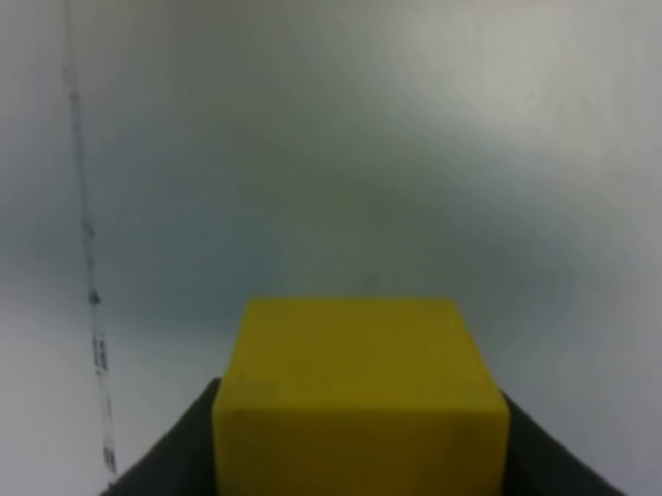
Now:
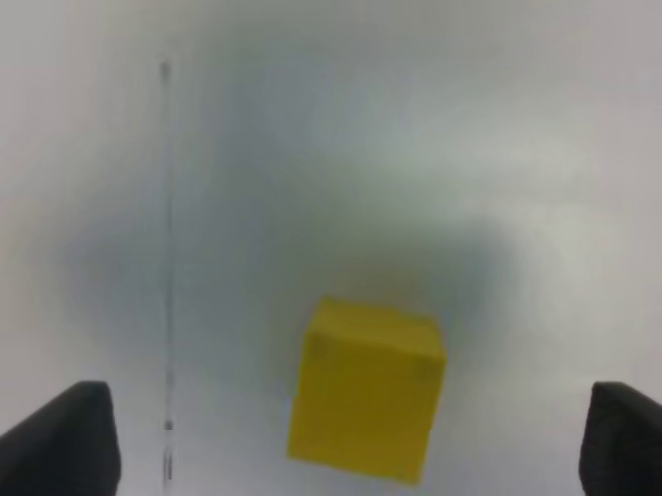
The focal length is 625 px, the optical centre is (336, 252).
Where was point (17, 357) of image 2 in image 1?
out of view
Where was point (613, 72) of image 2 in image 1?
out of view
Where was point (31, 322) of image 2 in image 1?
out of view
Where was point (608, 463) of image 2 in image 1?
on the gripper
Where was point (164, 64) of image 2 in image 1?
out of view
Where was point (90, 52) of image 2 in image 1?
out of view
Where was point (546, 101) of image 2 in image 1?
out of view
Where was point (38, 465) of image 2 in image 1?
on the gripper
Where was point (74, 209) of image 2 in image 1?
out of view
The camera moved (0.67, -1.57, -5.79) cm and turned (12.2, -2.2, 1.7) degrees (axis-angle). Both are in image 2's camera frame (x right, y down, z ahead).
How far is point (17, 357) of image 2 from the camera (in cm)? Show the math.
In image 1: out of view, so can't triangulate
Depth by eye ≈ 22.7 cm
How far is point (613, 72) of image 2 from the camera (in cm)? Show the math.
In image 1: out of view, so can't triangulate
Depth by eye ≈ 19.8 cm
